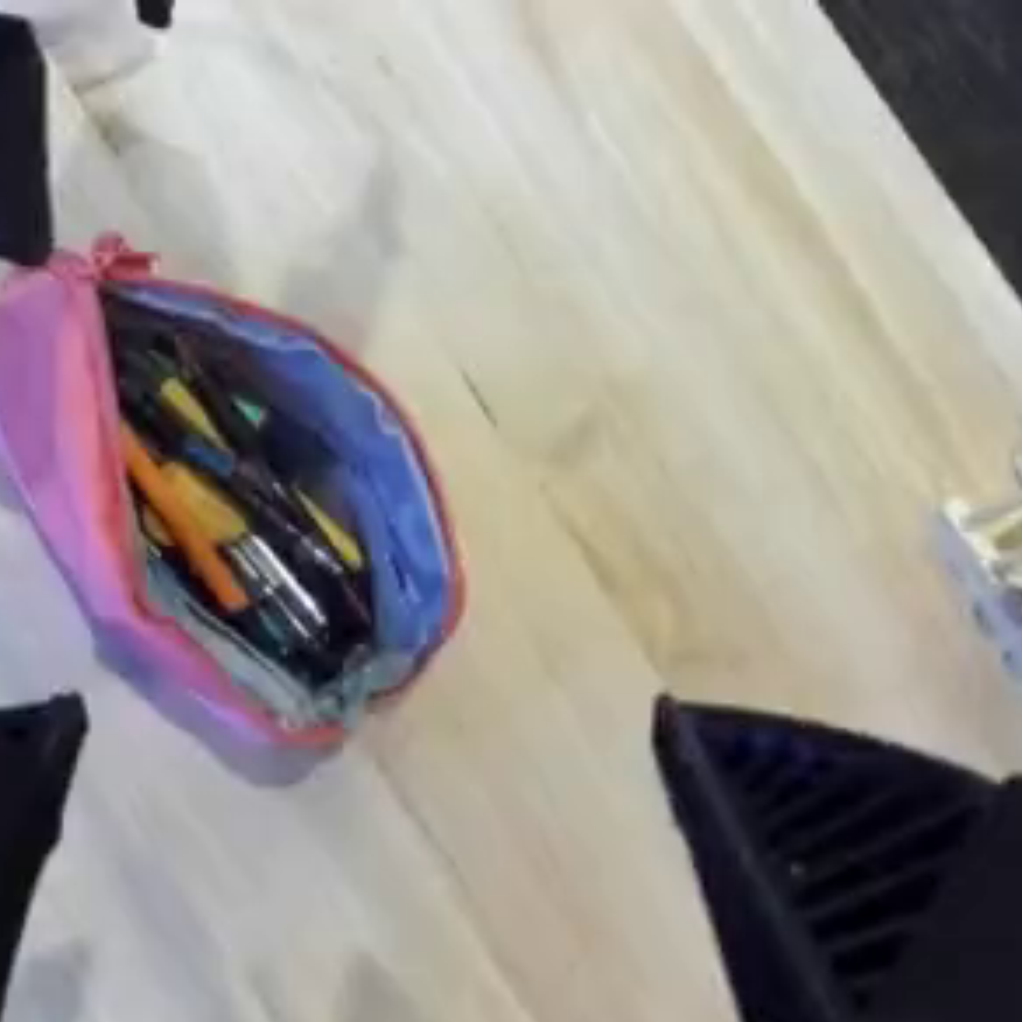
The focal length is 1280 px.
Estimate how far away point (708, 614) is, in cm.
59.5
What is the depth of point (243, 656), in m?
0.502
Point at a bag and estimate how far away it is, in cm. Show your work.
Location: (197, 572)
Edge pixels: (91, 256), (362, 709)
Apparent size = √((362 − 91)² + (709 − 256)²) = 528 px
Physical size ≈ 19.7 cm
Distance = focal length × physical size / apparent size = 1280 × 19.7 / 528 = 47.8 cm
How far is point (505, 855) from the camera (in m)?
0.540
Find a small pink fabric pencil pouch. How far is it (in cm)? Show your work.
Location: (43, 407)
Edge pixels: (90, 257), (363, 709)
Apparent size = √((363 − 90)² + (709 − 257)²) = 528 px
Physical size ≈ 19.7 cm
Distance = focal length × physical size / apparent size = 1280 × 19.7 / 528 = 47.8 cm
